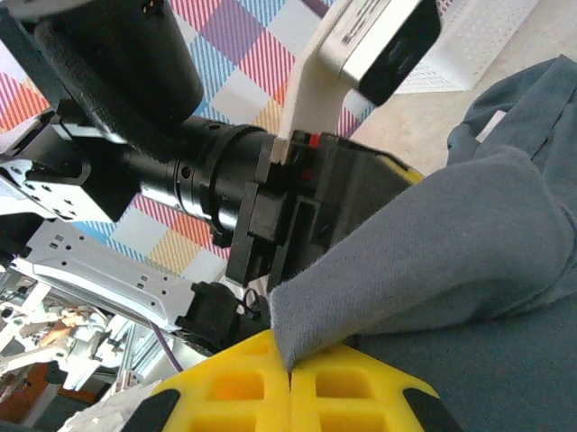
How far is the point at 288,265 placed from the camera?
0.133 metres

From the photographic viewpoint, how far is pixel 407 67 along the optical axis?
157 mm

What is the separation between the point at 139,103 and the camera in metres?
0.147

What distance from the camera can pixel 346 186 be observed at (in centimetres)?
12.0

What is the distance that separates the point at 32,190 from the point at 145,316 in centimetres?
27.7

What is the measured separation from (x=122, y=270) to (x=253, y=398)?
0.399 m

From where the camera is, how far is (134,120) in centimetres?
14.9

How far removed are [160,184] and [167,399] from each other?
138mm

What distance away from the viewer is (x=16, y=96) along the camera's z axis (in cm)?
59.2

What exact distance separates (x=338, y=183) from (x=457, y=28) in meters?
0.412

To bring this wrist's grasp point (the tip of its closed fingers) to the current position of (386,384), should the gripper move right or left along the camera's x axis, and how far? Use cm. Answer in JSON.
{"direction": "right", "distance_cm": 1.7}

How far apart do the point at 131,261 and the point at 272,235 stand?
1.182ft

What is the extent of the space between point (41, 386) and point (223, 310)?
130.09 inches

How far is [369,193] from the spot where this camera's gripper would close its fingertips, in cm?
5.5

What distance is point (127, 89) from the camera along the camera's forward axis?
14.1 cm

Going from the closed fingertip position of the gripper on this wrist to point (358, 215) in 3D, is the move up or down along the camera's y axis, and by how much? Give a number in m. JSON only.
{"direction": "up", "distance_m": 0.036}

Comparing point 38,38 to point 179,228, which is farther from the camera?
point 179,228

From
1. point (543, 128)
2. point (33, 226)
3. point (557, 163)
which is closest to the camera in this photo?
point (557, 163)

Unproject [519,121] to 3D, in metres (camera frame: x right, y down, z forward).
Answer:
(0.246, -0.100, 0.366)

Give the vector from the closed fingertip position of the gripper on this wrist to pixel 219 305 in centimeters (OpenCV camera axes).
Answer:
(-8.8, 8.3, 38.1)

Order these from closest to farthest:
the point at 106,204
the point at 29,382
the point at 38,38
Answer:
the point at 38,38, the point at 106,204, the point at 29,382

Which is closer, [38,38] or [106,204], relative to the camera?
[38,38]

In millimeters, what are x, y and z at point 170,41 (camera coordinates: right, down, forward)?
(-46, -72, 144)

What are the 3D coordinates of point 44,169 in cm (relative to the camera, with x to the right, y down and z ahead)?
(-13.2, -2.6, 19.3)

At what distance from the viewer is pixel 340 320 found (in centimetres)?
7.3

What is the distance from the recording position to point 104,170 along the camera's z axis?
0.637ft
